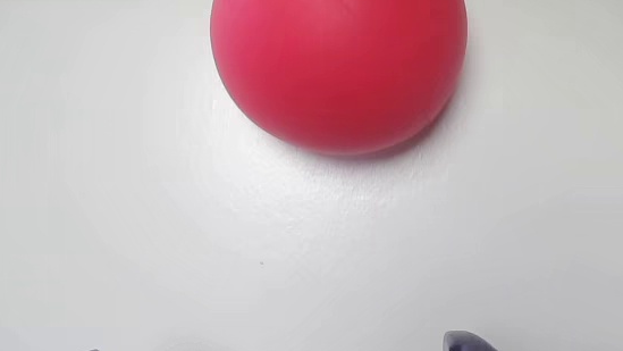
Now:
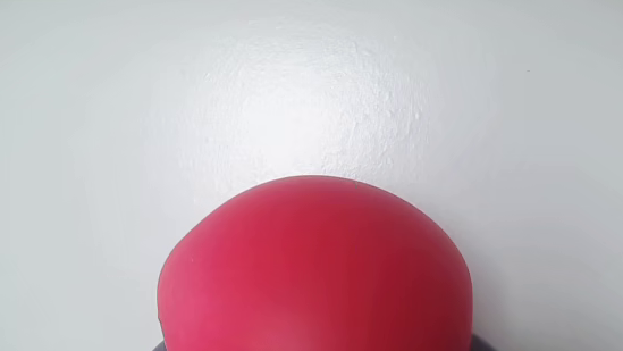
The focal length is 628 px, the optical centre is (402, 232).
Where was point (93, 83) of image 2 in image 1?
[128, 25]
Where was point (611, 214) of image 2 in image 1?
[585, 132]
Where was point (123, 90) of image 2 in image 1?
[155, 29]
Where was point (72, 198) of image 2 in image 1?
[103, 123]
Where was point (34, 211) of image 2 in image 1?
[66, 137]
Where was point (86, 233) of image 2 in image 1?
[115, 153]
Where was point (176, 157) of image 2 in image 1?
[201, 83]
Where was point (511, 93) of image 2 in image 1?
[493, 29]
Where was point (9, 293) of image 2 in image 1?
[36, 214]
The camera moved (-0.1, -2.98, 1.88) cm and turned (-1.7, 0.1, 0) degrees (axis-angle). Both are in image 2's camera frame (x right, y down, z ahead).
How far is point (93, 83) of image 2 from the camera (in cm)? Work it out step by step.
In image 1: (128, 25)
Lens distortion: too large to triangulate
Depth by eye ≈ 15.2 cm
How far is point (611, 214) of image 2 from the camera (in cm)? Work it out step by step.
In image 1: (585, 132)
Lens distortion: too large to triangulate
Depth by eye ≈ 15.7 cm
